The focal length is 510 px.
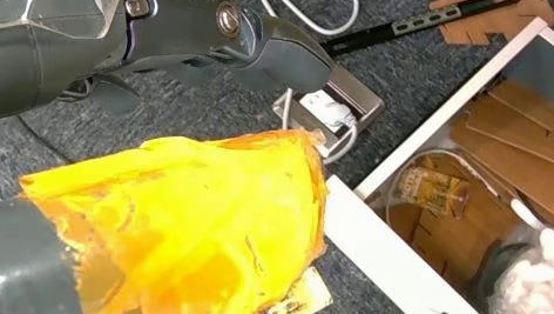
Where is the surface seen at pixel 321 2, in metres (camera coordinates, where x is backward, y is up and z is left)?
(-0.818, 0.232, -0.062)

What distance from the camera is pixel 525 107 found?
29.06 inches

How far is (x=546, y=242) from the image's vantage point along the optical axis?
62.6cm

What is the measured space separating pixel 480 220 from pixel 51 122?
61.0 centimetres

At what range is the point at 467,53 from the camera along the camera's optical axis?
0.804m

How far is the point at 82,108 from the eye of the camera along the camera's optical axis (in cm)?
73.4

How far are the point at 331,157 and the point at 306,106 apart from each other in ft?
0.273

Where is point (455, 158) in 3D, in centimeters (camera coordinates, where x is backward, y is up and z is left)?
(-72.0, -0.4, -23.2)

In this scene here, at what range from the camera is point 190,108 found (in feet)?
2.454

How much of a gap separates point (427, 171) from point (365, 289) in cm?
17.8

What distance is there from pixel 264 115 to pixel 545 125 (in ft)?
1.198

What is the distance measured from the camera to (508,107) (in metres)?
0.738

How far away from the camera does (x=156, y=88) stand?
2.476 feet

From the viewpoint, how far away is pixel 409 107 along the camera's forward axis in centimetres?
76.9

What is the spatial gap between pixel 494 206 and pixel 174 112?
0.451 metres

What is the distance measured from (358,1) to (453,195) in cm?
32.6

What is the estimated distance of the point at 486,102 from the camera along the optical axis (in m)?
0.743

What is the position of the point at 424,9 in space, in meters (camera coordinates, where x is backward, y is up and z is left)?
(-0.823, 0.216, -0.214)
